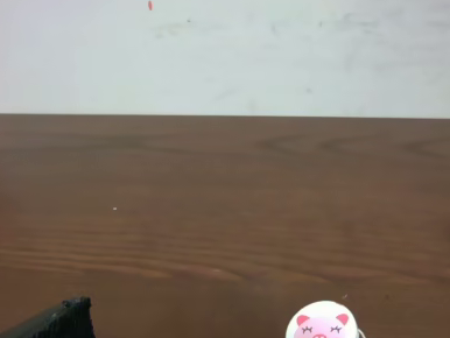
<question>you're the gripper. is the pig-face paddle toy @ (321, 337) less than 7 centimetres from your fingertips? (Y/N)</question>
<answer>N</answer>
